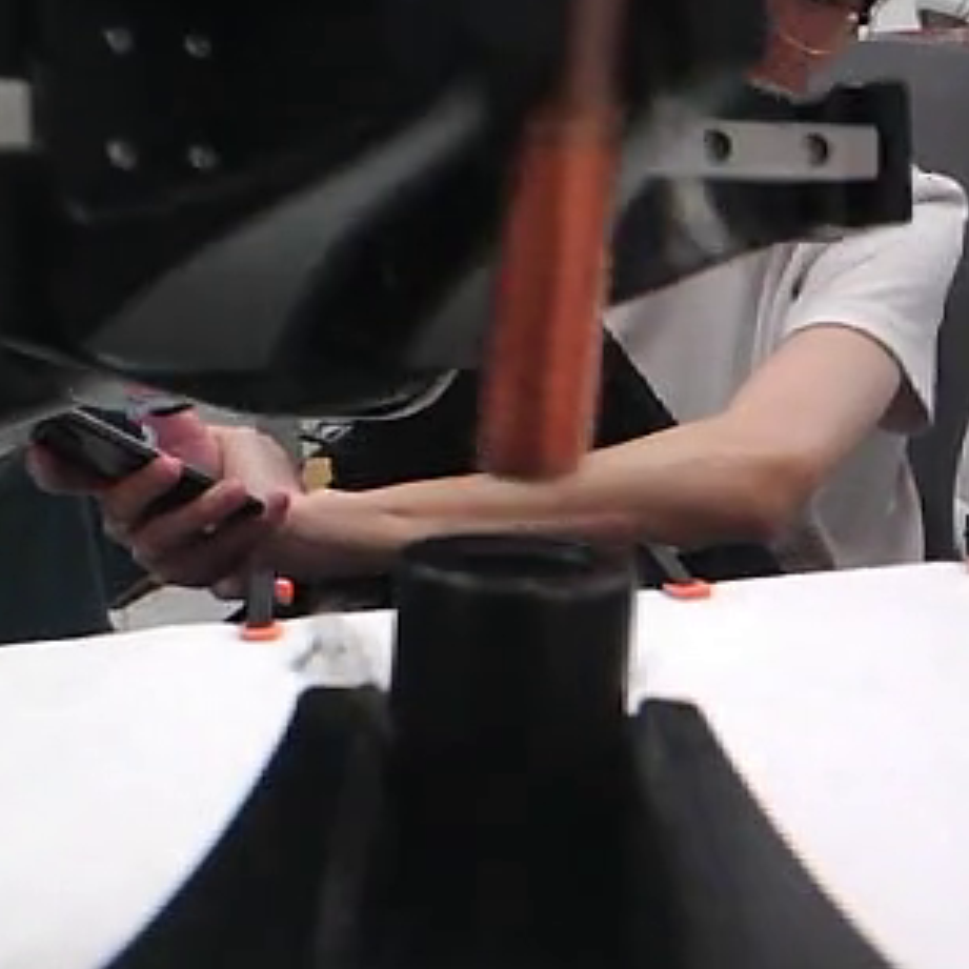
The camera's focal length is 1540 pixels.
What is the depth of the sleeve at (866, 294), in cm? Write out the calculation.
Real size ≈ 9.3 cm
Edge pixels: (794, 281), (943, 309)
Apparent size = √((943 - 794)² + (309 - 281)²) = 152 px
Depth = focal length × real size / apparent size = 1540 × 9.3 / 152 = 94.2 cm
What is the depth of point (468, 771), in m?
0.10
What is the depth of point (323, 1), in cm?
12.6
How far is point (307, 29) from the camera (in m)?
0.13
